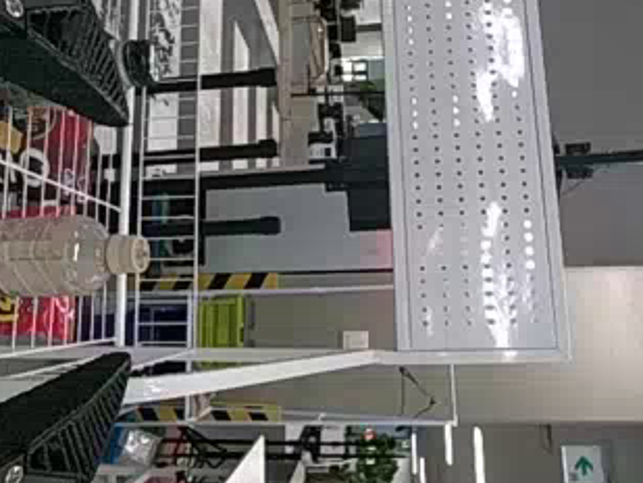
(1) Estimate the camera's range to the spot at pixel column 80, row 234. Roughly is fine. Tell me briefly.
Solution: 0.3 m, roughly.
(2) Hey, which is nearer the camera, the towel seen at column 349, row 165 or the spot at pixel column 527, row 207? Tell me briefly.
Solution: I can't find the towel in this picture.
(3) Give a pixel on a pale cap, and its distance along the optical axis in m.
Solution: column 127, row 257, 0.3 m
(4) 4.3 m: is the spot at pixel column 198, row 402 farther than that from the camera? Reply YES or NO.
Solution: NO
